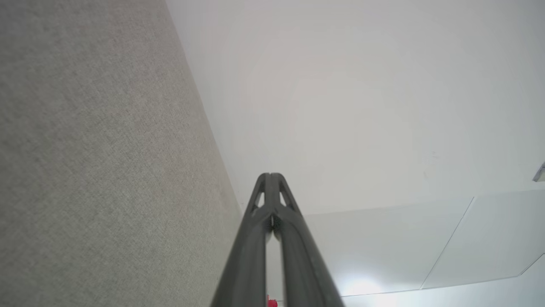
What's the camera's distance to the point at column 154, row 200? Answer in cm. Answer in JSON. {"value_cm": 21.6}
in the picture how much farther away the point at column 130, row 102 is than the point at column 61, row 193
Answer in cm. Answer in JSON. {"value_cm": 7.2}
Compute the norm of the vector from the point at column 61, row 193 to the point at column 40, row 249. Answer in cm. Answer in JSON. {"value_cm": 3.4}
nearer the camera? the point at column 213, row 177 or the point at column 80, row 99
Answer in JSON. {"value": "point at column 80, row 99"}
Range to the point at column 40, row 249? Answer in cm. Answer in JSON. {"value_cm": 11.7}
